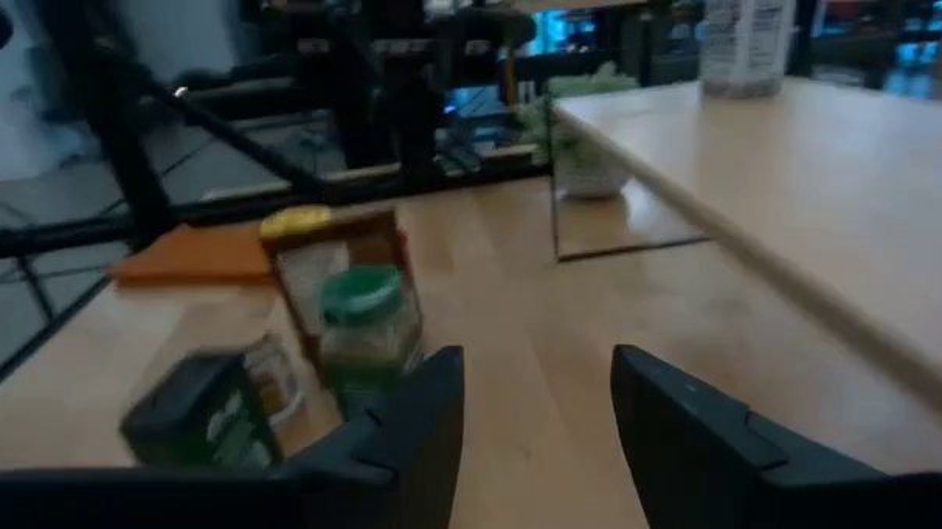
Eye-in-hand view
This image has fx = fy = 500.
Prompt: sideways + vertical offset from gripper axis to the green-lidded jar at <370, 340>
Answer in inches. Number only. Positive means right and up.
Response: -2.8, -2.4

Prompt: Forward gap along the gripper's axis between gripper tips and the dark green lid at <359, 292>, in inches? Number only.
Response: 5.3

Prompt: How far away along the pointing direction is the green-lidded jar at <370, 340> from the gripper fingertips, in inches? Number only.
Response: 5.1

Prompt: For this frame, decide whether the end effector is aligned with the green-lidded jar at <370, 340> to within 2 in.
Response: no

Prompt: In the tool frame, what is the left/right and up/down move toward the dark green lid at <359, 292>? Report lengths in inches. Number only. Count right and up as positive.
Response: -3.0, -1.4

